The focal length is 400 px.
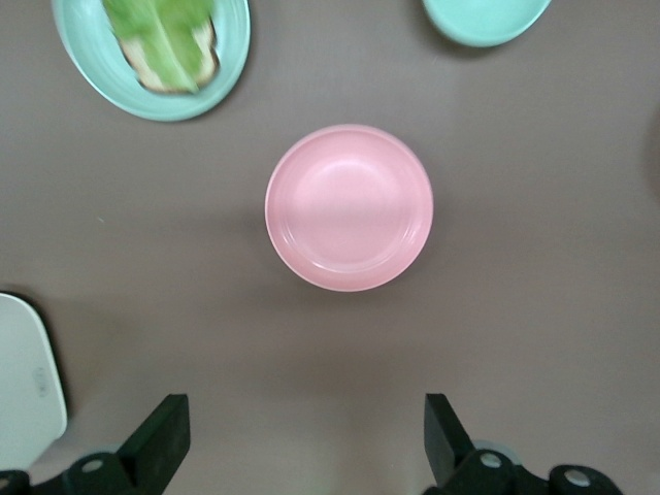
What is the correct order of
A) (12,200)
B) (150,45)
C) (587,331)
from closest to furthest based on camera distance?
(150,45) < (12,200) < (587,331)

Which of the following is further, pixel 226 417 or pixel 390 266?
pixel 226 417

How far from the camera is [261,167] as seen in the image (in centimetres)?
48.2

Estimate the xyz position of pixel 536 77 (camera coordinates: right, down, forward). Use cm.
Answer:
(23.3, -20.0, 45.4)

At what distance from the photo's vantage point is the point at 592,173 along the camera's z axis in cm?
48.4

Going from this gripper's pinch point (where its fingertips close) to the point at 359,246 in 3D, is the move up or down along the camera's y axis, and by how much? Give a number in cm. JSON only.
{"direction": "up", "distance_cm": 6.9}

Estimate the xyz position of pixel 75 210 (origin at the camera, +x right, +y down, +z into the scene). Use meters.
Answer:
(-0.321, -0.051, 0.495)

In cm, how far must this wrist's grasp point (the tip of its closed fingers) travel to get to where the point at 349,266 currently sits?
35.1

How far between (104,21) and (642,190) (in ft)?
2.15

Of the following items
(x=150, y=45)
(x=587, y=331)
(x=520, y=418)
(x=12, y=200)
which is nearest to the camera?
(x=150, y=45)

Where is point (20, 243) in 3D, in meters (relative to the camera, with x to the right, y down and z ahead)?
(-0.400, -0.010, 0.506)

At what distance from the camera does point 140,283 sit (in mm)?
522

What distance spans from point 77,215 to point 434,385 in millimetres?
524

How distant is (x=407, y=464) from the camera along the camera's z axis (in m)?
0.60

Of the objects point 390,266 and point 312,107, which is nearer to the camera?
point 312,107

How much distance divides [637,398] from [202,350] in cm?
62.4

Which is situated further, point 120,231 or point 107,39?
point 120,231

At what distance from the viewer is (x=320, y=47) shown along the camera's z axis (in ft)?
1.46

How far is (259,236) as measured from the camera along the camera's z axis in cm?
50.5

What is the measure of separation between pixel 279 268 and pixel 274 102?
0.663 ft

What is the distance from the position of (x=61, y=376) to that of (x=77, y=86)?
393mm

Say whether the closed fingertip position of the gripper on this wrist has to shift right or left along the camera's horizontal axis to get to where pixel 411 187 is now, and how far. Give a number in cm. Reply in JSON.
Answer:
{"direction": "right", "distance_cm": 10.4}

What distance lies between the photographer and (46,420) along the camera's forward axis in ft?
1.75

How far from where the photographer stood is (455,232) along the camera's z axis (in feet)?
1.66

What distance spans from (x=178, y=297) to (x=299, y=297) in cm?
16.0

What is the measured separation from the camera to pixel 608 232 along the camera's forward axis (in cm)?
50.4

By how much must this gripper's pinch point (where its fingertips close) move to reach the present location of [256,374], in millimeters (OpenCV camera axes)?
(-98, 110, 395)
